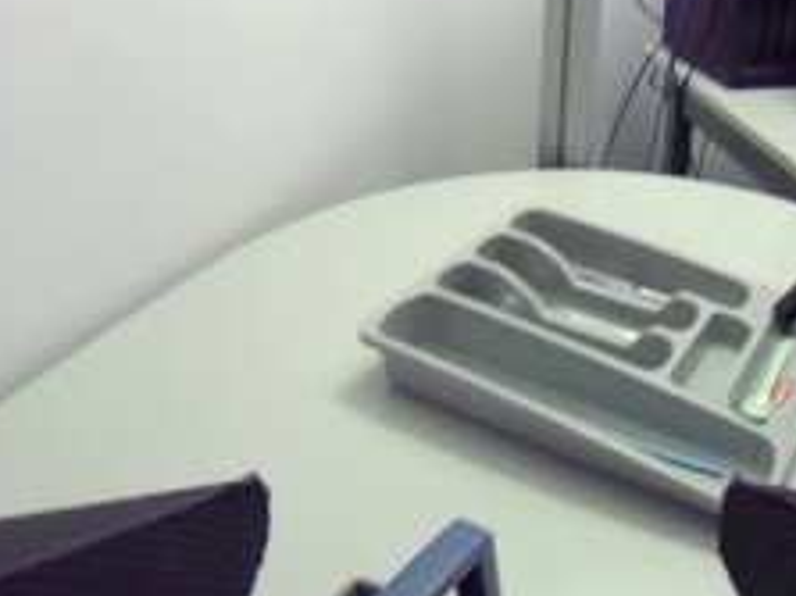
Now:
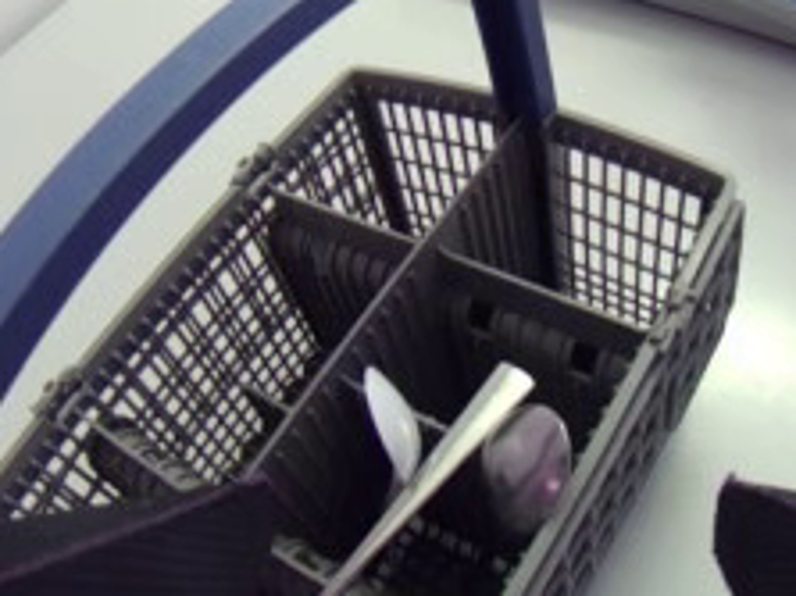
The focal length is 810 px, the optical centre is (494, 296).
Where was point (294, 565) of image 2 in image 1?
out of view
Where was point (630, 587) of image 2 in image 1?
out of view
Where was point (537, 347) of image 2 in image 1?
out of view
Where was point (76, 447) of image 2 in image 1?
out of view
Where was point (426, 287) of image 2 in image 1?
out of view
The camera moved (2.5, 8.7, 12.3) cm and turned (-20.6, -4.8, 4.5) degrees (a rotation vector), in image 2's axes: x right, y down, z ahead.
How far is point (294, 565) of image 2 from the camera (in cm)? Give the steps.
Same point in image 1: out of view, so can't triangulate
Depth by eye ~ 20.1 cm
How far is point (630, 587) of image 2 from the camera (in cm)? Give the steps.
Same point in image 1: out of view, so can't triangulate
Depth by eye ~ 28.1 cm
